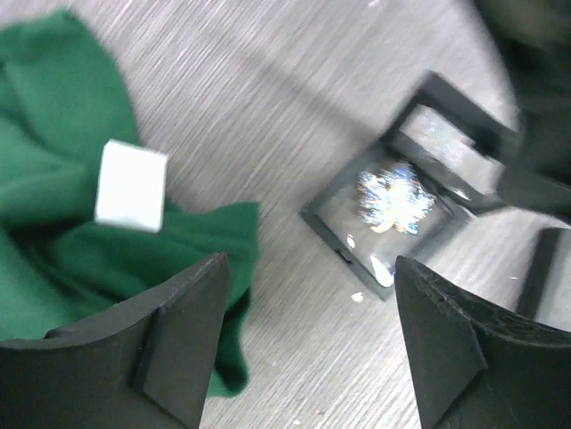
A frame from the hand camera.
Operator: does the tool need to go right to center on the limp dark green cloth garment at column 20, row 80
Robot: nope
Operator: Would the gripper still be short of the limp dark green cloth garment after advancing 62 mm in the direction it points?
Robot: yep
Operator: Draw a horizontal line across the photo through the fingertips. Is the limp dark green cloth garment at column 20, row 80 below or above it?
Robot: above
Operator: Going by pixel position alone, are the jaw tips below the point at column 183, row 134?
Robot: yep
